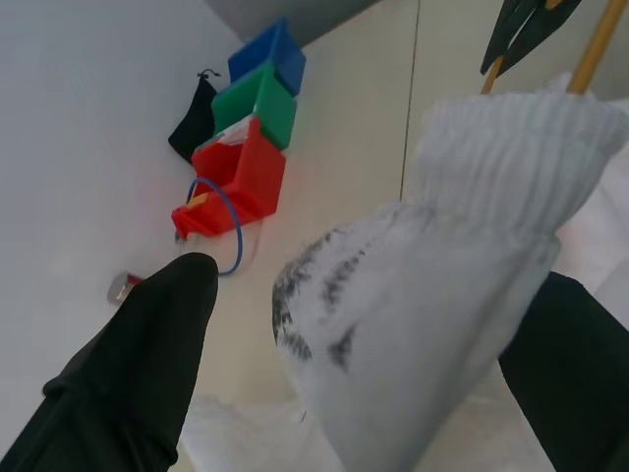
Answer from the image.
From this vantage point, how far off is pixel <220, 88> in centimetres? Answer: 72.3
Depth of pixel <120, 265> from the viewer in centimetres? Answer: 55.8
Is pixel <548, 274> farther from the camera than pixel <269, 411>? Answer: No.
Pixel <229, 25> and pixel <540, 31>: which one is nearer to the camera? Answer: pixel <540, 31>
